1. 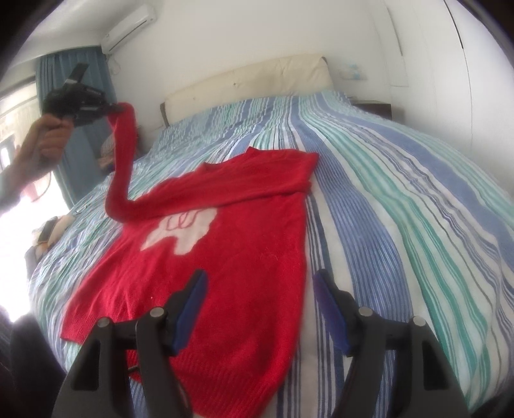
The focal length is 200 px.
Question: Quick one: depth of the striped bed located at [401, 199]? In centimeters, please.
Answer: about 20.8cm

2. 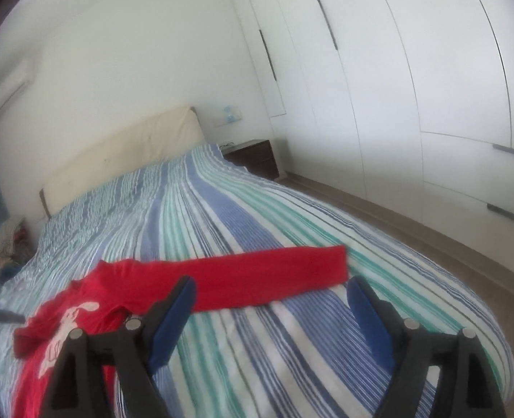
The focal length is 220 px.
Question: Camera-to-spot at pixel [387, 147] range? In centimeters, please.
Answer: about 84.3cm

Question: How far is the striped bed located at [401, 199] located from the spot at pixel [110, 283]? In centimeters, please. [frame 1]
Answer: about 41.0cm

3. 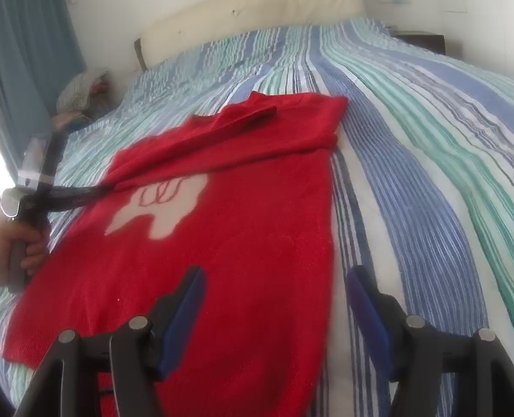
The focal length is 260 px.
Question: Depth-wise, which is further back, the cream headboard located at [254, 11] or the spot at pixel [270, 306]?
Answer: the cream headboard located at [254, 11]

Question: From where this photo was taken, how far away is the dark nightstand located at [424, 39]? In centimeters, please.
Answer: about 106.0cm

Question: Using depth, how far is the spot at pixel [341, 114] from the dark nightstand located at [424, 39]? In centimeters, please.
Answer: about 143.0cm

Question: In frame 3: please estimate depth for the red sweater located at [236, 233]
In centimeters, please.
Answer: about 19.6cm

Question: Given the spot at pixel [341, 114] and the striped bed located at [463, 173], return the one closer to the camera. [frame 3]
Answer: the striped bed located at [463, 173]

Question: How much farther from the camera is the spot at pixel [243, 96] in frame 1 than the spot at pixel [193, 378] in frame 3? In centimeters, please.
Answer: 133.8cm

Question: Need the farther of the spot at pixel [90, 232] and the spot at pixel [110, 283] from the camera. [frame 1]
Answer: the spot at pixel [90, 232]

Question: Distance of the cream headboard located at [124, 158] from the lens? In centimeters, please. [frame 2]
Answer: about 149.6cm

